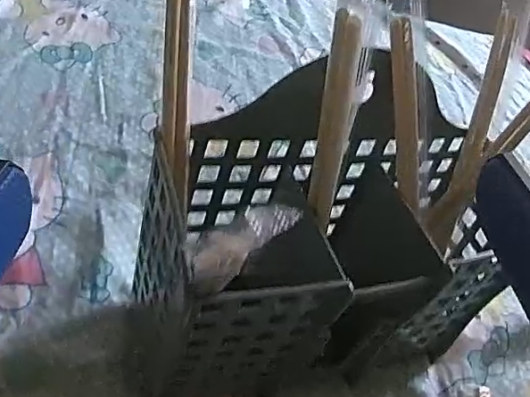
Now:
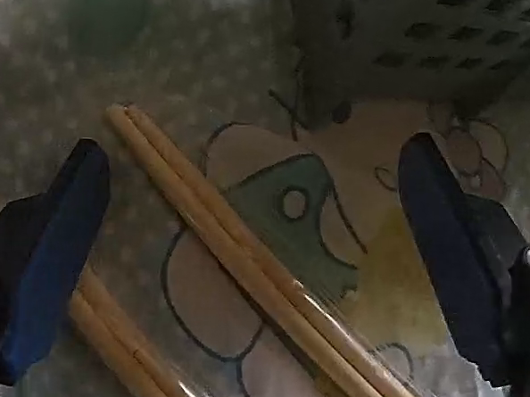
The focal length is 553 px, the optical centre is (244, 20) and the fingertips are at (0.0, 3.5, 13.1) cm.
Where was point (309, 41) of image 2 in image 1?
[144, 370]
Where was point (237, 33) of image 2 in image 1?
[98, 374]
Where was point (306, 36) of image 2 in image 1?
[143, 367]
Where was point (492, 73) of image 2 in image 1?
[263, 378]
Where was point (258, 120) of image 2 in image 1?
out of view
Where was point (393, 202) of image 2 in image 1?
out of view
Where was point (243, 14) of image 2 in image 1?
[100, 363]
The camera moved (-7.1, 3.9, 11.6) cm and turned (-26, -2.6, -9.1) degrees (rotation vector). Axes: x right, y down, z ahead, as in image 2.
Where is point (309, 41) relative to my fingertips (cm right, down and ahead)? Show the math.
Same point in image 1: (144, 370)
Lens distortion: too large to triangulate
Depth by eye ≈ 14.8 cm
Right of the camera = (x − centre x) × depth ÷ focal length = (309 − 244) × 14.8 ÷ 553 = 1.7 cm
Down from the camera = (y − centre y) × depth ÷ focal length = (41 − 20) × 14.8 ÷ 553 = 0.6 cm
Offset = (right, down, depth) − fingertips = (1.7, 0.6, 14.8) − (0.0, 3.5, 13.1) = (1.7, -2.9, 1.7) cm
Between the fingers? no
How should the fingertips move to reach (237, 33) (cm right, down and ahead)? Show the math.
Same point in image 1: (98, 374)
Lens distortion: too large to triangulate
Depth by eye ≈ 14.5 cm
Right of the camera = (x − centre x) × depth ÷ focal length = (237 − 244) × 14.5 ÷ 553 = -0.2 cm
Down from the camera = (y − centre y) × depth ÷ focal length = (33 − 20) × 14.5 ÷ 553 = 0.3 cm
Offset = (right, down, depth) − fingertips = (-0.2, 0.3, 14.5) − (0.0, 3.5, 13.1) = (-0.2, -3.2, 1.4) cm
Between the fingers? no
